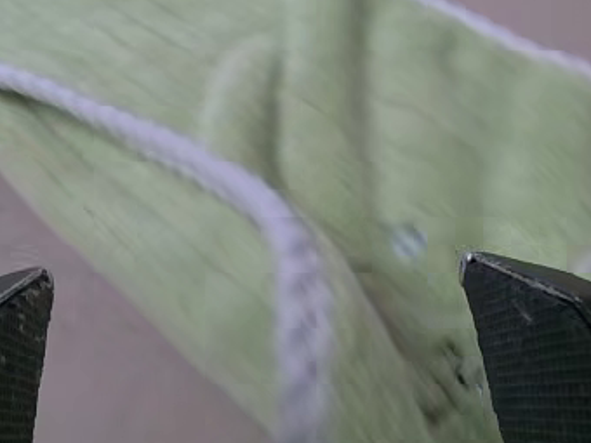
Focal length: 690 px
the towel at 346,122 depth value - 0.212 m.
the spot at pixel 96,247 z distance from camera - 0.197 m.
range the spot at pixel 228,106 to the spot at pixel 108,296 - 0.074 m.
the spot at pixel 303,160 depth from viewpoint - 0.205 m.
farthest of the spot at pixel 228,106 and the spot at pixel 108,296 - The spot at pixel 228,106.
